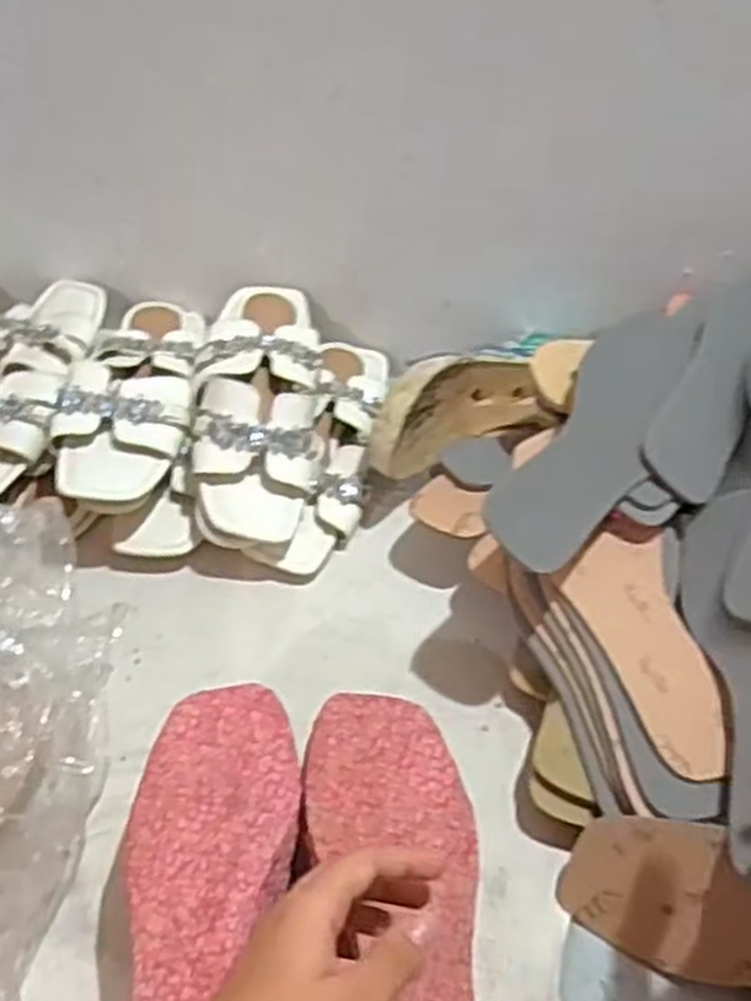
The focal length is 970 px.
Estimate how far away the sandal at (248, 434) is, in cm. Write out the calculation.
Edges: (257, 286), (255, 549)
Actual size ~ 20.4 cm
Apparent size = sqrt((257 - 255)**2 + (549 - 286)**2) = 263 px
Distance from the camera = focal length * actual size / apparent size = 970 * 20.4 / 263 = 75.2 cm
